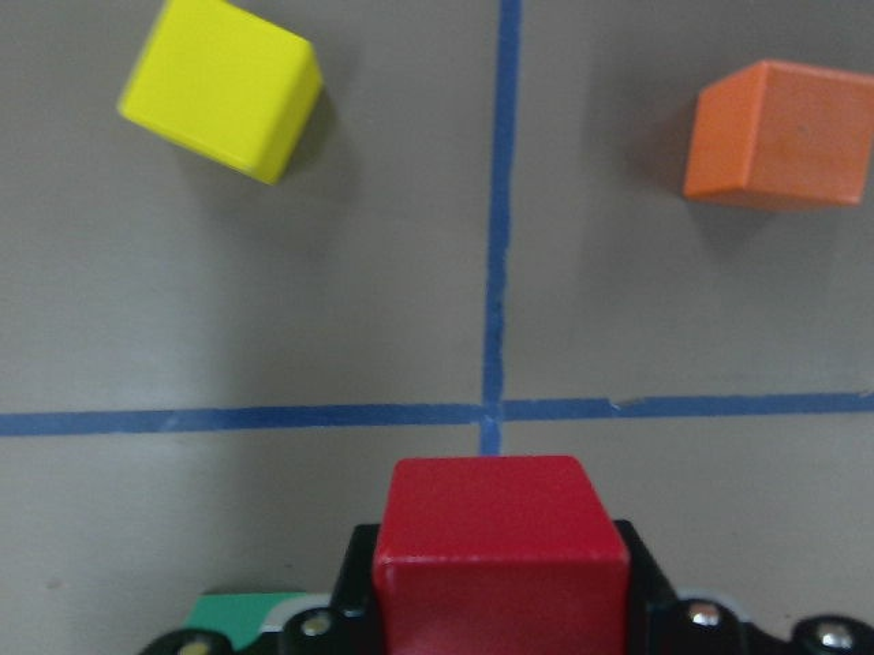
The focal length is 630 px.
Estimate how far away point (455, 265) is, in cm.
28.1
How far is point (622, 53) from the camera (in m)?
0.277
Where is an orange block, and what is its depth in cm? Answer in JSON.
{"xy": [784, 130], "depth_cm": 23.6}
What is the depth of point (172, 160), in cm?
26.5
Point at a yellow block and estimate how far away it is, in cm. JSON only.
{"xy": [223, 82], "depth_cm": 21.7}
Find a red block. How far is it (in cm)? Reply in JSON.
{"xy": [501, 558], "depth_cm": 12.5}
